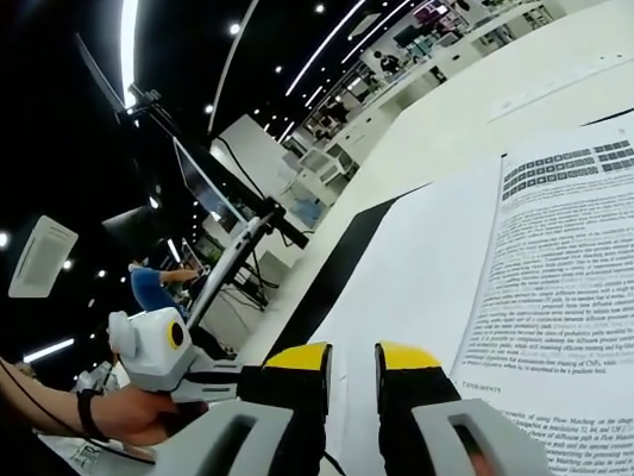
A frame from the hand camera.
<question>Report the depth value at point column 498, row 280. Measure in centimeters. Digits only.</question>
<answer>12.6</answer>
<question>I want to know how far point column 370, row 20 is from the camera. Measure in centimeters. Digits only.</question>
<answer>402.6</answer>
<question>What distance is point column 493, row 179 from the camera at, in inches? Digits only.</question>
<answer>7.6</answer>
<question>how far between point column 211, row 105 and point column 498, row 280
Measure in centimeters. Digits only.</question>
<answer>451.9</answer>
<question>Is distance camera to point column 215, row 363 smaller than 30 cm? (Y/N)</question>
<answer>Y.</answer>
